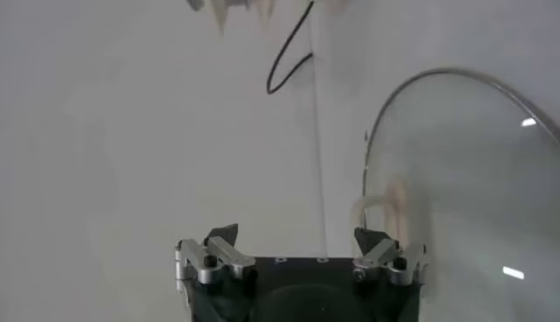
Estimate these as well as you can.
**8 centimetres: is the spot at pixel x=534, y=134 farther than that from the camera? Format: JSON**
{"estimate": true}

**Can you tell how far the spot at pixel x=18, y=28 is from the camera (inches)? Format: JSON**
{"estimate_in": 22.6}

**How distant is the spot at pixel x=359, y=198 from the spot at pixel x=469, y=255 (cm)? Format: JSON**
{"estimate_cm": 21.8}

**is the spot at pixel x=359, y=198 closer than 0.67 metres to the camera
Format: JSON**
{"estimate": true}

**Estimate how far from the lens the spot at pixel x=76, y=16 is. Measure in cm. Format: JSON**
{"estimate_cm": 58.2}

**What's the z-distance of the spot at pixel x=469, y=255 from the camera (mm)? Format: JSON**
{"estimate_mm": 204}

